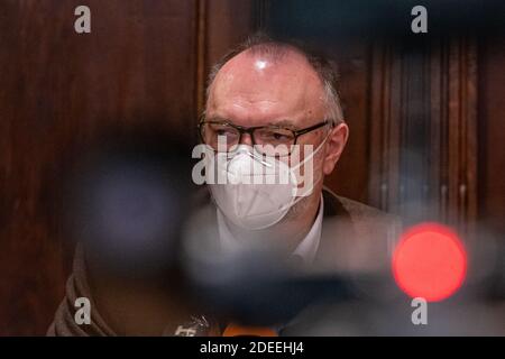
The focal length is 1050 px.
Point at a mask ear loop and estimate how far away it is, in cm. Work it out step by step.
Pixel: (302, 164)
Endpoints: (292, 204), (328, 131)
Apparent size = √((328 − 292)² + (204 − 131)²) = 81 px
True size ≈ 9.3 cm
Distance = focal length × true size / apparent size = 1050 × 9.3 / 81 = 120.6 cm
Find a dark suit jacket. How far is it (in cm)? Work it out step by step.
Pixel: (153, 310)
Endpoints: (52, 323), (398, 226)
Apparent size = √((398 − 52)² + (323 − 226)²) = 359 px
True size ≈ 41.8 cm
Distance = focal length × true size / apparent size = 1050 × 41.8 / 359 = 122.3 cm
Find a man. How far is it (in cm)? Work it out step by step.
Pixel: (276, 118)
Endpoints: (212, 327), (283, 44)
Apparent size = √((283 − 212)² + (327 − 44)²) = 292 px
True size ≈ 33.4 cm
Distance = focal length × true size / apparent size = 1050 × 33.4 / 292 = 120.1 cm
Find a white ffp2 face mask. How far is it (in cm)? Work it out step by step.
Pixel: (256, 187)
Endpoints: (209, 186), (312, 187)
Apparent size = √((312 − 209)² + (187 − 186)²) = 103 px
True size ≈ 11.7 cm
Distance = focal length × true size / apparent size = 1050 × 11.7 / 103 = 119.3 cm
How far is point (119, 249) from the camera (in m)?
1.22
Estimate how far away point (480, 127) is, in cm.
122.2
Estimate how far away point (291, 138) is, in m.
1.18
